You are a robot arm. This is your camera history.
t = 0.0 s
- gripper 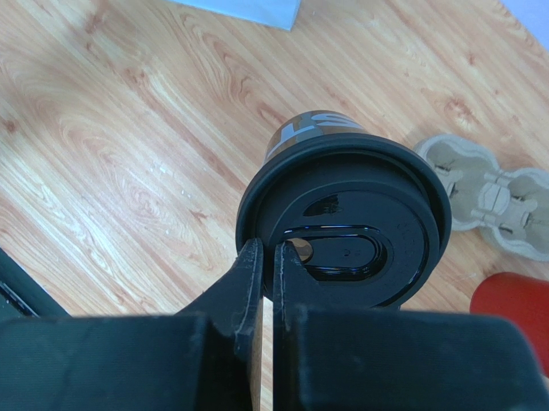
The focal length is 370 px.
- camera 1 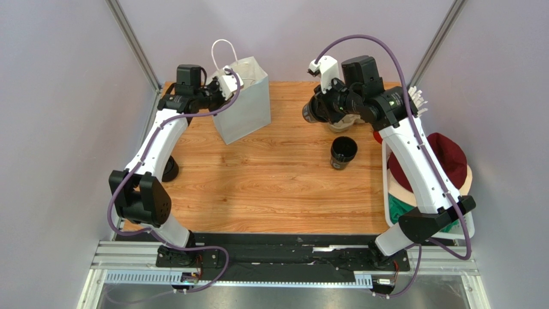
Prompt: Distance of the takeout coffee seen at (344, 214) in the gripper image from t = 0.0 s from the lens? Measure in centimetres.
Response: 14.0 cm

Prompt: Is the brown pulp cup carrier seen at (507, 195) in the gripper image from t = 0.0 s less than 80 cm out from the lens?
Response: Yes

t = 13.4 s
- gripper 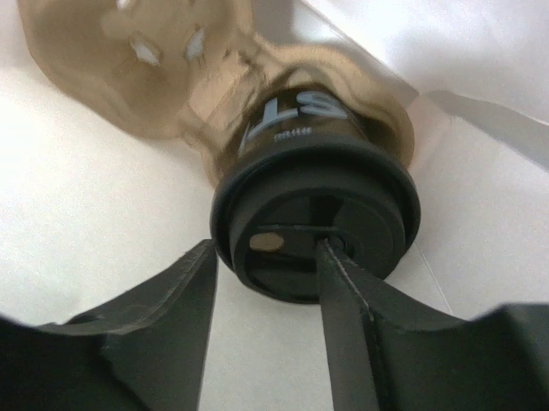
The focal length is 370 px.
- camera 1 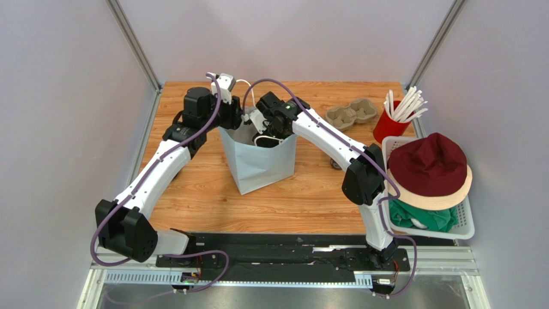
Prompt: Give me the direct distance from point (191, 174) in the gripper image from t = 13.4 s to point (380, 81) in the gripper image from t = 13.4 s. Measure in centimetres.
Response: 14.7 cm

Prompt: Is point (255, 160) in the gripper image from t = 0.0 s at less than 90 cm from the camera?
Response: Yes

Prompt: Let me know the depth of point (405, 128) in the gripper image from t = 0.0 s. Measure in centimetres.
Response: 49.7 cm

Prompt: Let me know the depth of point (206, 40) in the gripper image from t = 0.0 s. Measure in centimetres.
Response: 47.8 cm

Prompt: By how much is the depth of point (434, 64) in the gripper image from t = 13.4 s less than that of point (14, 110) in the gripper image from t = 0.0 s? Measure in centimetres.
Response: 23.2 cm

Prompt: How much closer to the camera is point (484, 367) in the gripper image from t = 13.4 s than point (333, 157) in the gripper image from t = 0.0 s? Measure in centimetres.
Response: 10.2 cm

